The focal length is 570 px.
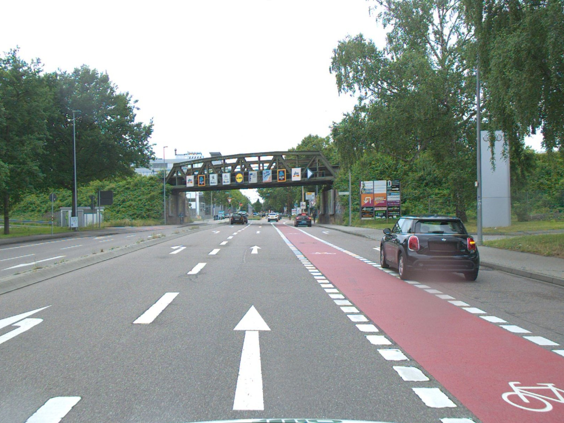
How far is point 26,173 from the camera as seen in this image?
42257 mm

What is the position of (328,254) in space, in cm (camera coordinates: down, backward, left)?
(144, -2019, -165)

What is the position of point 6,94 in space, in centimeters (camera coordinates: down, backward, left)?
(-845, -4267, 2094)

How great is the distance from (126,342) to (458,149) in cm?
3563

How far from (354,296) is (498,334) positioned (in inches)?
134

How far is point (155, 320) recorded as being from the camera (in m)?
7.97

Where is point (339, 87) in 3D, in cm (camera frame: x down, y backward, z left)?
(-820, -3976, -404)

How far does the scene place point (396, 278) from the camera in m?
13.1

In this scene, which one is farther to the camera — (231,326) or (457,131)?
(457,131)

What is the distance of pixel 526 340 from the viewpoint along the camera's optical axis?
7018 mm

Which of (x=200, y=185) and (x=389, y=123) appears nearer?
(x=389, y=123)

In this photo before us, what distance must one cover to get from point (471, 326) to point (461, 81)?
3639cm

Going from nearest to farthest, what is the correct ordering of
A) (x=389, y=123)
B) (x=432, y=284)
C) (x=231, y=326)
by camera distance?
(x=231, y=326)
(x=432, y=284)
(x=389, y=123)

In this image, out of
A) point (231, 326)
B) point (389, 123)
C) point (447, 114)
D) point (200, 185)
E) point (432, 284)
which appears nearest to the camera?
point (231, 326)

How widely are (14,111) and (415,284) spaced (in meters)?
40.4

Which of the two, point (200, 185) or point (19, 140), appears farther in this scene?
point (200, 185)

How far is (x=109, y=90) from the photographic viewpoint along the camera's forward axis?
5430 cm

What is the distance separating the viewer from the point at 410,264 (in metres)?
12.4

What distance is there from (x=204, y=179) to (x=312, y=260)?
62.1 metres

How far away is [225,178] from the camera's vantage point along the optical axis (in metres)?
76.2

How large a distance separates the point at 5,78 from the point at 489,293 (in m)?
35.2

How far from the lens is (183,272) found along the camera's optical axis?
14131mm

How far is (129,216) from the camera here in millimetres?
75205
